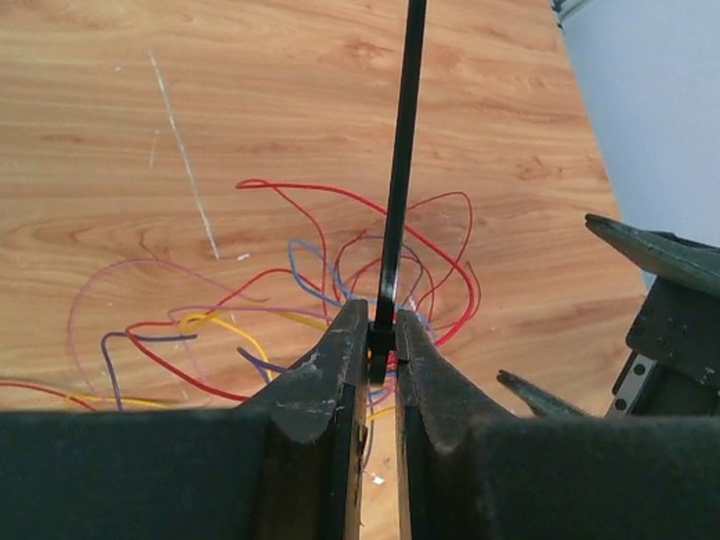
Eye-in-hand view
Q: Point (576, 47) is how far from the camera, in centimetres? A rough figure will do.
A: Approx. 80 cm
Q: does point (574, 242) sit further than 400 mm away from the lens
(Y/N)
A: Y
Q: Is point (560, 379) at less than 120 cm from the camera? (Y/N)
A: Y
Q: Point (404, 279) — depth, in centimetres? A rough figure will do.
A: Approx. 48 cm
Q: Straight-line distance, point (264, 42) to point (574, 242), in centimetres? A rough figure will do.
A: Approx. 41 cm
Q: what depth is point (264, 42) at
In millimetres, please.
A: Approx. 465 mm
